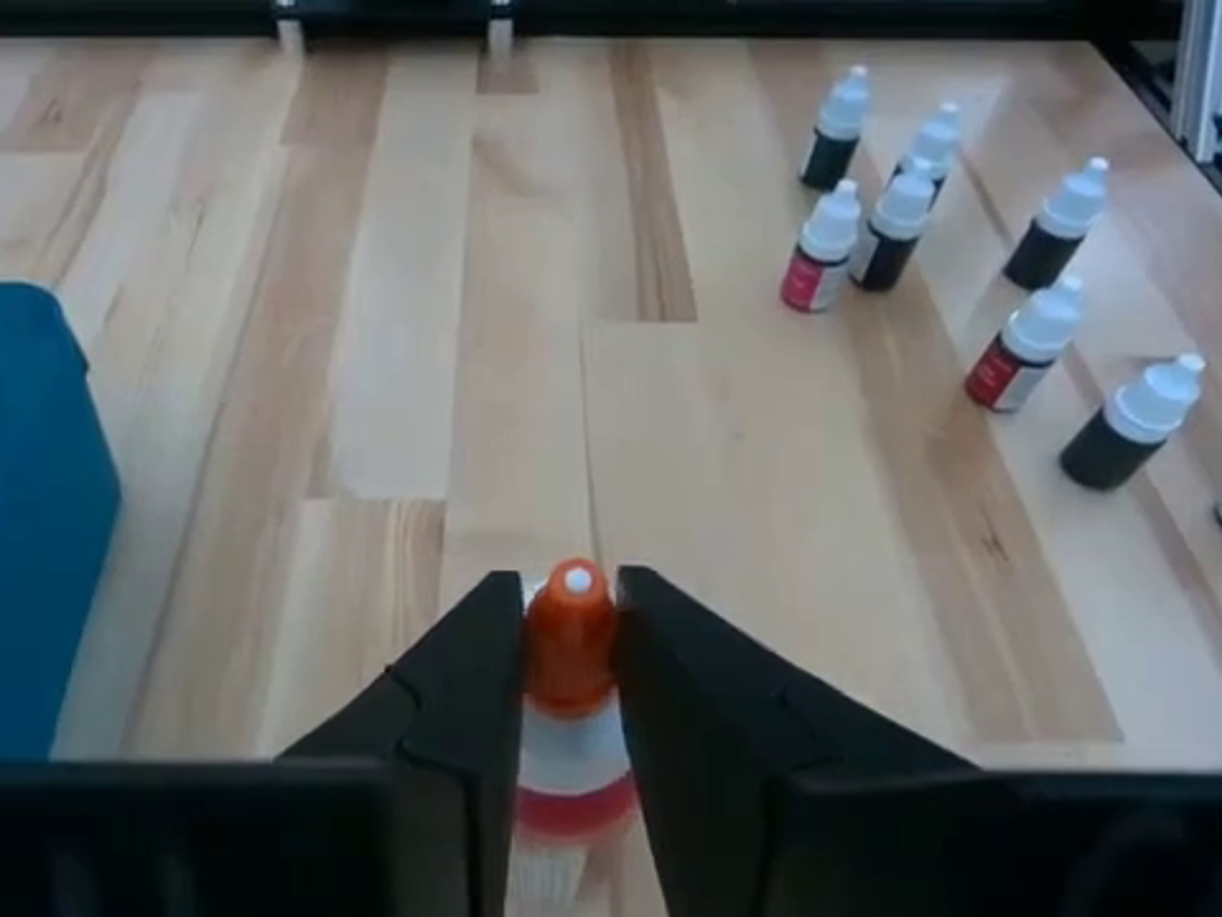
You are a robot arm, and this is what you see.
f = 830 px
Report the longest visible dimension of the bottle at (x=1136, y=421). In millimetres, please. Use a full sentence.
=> In real life, the bottle at (x=1136, y=421) is about 48mm long.
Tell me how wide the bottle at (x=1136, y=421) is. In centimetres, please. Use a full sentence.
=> A gripper closing on the bottle at (x=1136, y=421) needs an opening of about 1.9cm.
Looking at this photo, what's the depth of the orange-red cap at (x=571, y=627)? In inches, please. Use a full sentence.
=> The orange-red cap at (x=571, y=627) appears at a camera distance of 3.9in.
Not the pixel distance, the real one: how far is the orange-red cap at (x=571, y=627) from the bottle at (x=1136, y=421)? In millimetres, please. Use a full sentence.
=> distance from the orange-red cap at (x=571, y=627) to the bottle at (x=1136, y=421) is roughly 223mm
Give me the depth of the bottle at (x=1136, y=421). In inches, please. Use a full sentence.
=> The distance from the camera to the bottle at (x=1136, y=421) is 9.2in.
